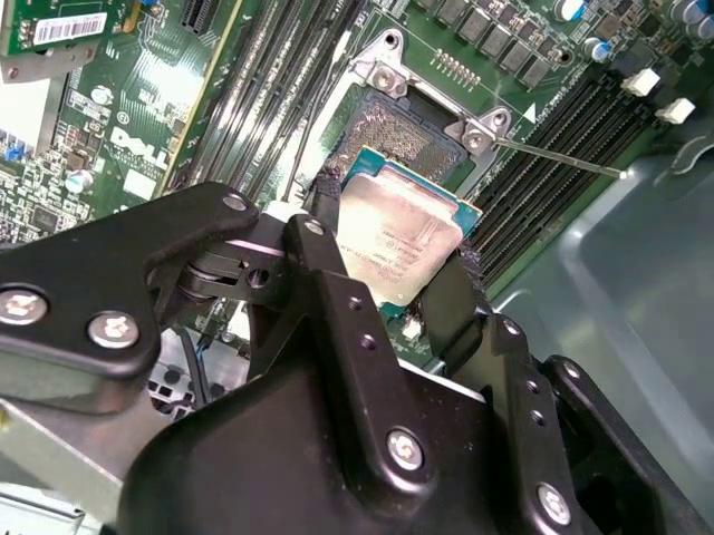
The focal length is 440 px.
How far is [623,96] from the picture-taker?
168 millimetres

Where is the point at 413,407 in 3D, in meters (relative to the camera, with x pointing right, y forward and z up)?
(0.009, 0.069, -0.022)

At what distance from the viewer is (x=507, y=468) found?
2.82 inches

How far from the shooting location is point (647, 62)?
0.554 feet

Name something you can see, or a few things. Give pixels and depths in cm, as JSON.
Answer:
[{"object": "cpu", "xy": [391, 229], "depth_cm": 14.4}, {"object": "locking lever", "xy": [558, 158], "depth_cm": 18.9}]

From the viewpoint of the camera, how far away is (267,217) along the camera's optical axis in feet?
0.379

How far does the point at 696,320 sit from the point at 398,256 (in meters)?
0.099

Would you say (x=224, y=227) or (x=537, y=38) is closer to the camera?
(x=224, y=227)

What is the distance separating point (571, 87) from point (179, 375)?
0.927 ft

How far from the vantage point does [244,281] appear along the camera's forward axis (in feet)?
0.339

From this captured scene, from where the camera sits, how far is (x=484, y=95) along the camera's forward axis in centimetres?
18.2

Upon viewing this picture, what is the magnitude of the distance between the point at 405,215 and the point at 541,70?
3.39 inches

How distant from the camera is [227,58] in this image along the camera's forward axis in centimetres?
15.9

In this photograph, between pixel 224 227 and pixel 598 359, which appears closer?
pixel 224 227

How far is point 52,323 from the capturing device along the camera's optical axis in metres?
0.056

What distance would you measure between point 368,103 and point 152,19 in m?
0.090

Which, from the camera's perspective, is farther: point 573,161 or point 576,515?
point 573,161

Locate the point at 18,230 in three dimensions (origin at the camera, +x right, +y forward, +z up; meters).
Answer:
(-0.174, 0.227, 0.018)
